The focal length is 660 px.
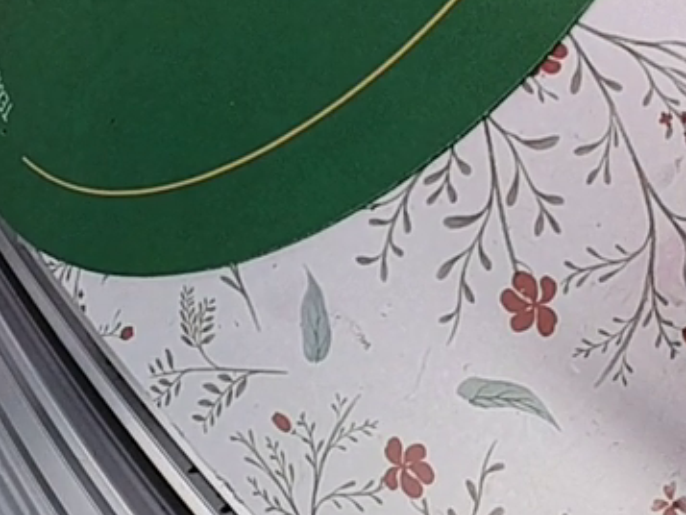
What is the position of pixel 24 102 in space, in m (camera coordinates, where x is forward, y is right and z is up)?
(0.328, -0.176, 0.088)

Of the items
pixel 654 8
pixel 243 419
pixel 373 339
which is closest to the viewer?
pixel 654 8

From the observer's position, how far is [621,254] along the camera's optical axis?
16.8 cm

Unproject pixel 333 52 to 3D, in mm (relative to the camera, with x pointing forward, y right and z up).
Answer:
(222, -3, 71)

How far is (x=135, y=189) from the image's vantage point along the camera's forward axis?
268mm

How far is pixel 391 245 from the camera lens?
0.205m

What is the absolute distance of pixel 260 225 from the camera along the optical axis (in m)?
0.232

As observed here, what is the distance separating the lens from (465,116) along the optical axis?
19.4 cm

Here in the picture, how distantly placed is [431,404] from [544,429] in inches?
1.41

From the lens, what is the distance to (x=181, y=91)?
0.260 metres

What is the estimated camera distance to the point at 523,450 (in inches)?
6.97

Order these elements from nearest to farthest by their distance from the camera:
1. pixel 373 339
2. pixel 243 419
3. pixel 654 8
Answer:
pixel 654 8
pixel 373 339
pixel 243 419

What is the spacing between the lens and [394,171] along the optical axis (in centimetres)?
20.6

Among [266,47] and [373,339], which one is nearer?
[373,339]

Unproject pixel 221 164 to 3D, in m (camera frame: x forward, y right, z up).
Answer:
(0.244, -0.046, 0.035)

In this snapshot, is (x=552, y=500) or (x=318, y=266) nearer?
(x=552, y=500)

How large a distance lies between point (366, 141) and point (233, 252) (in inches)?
2.55

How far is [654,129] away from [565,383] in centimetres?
7.4

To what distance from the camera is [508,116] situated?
18.9 centimetres

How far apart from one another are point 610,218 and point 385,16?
10.0 cm

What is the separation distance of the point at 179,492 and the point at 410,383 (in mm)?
119

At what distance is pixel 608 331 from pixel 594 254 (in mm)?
21
